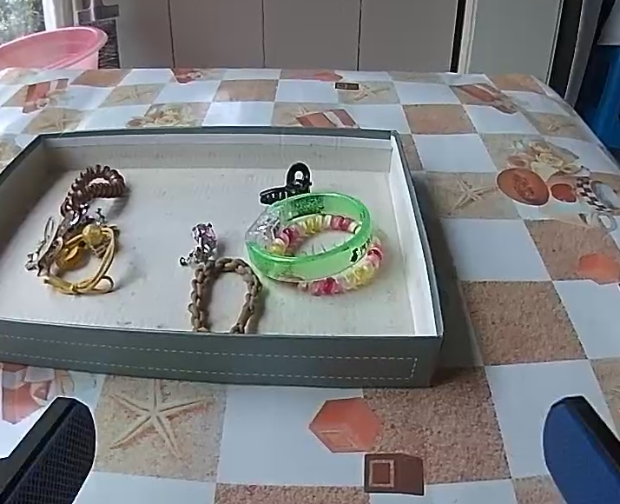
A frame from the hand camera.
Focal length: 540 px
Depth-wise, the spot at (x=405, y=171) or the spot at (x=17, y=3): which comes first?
spot at (x=405, y=171)
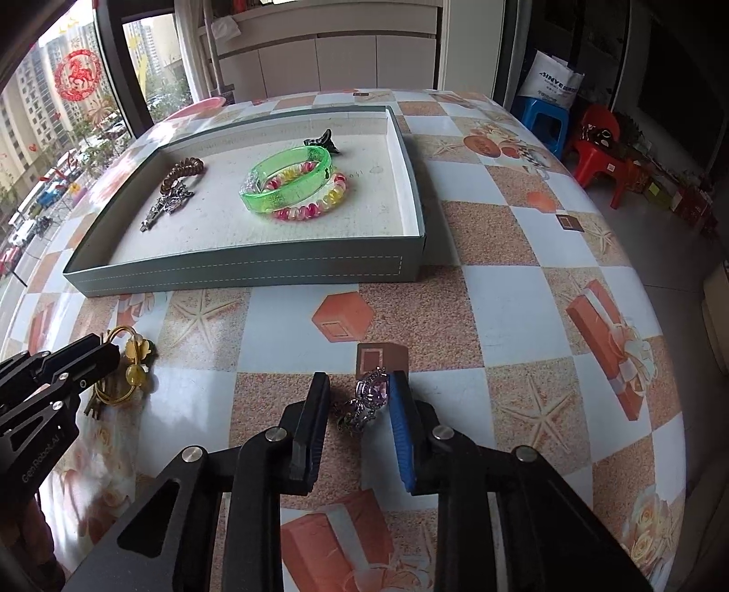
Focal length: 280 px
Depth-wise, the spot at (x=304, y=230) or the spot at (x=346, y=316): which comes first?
spot at (x=346, y=316)
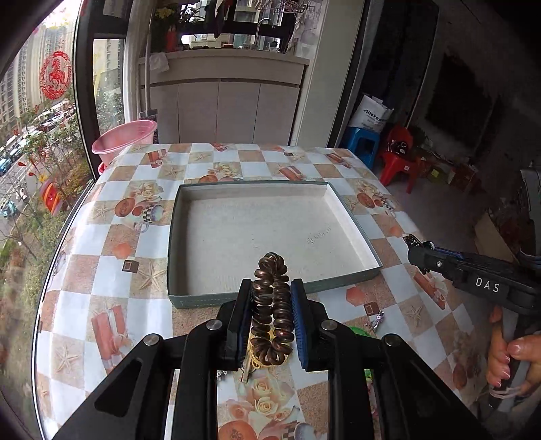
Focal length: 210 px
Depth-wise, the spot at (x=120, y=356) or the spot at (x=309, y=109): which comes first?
spot at (x=120, y=356)
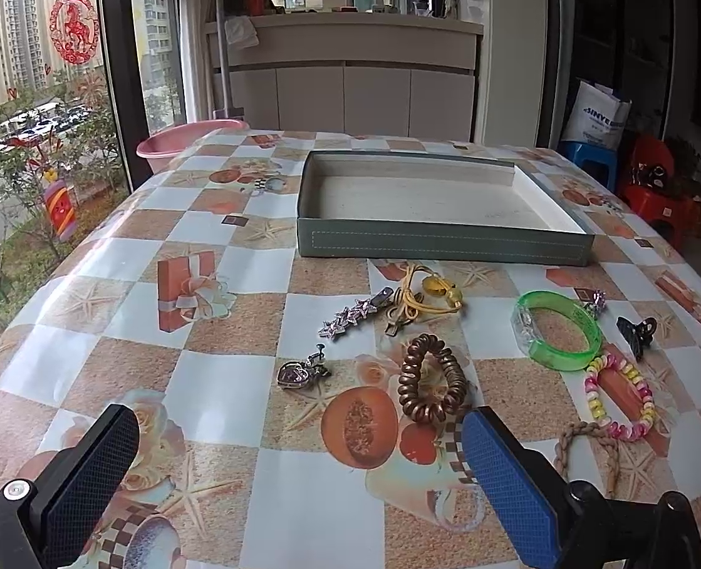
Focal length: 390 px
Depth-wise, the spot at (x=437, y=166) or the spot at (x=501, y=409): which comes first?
spot at (x=501, y=409)
